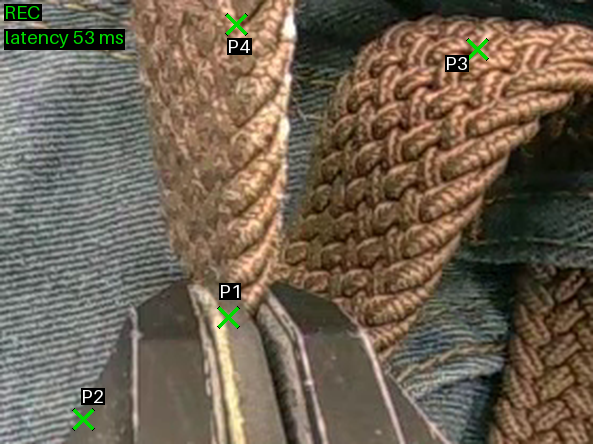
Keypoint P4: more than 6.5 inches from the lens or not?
no
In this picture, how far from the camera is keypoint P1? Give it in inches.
around 3.1 inches
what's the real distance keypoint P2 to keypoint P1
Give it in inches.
around 0.7 inches
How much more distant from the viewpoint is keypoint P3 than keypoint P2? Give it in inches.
around 1.4 inches
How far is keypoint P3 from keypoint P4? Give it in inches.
around 1.3 inches
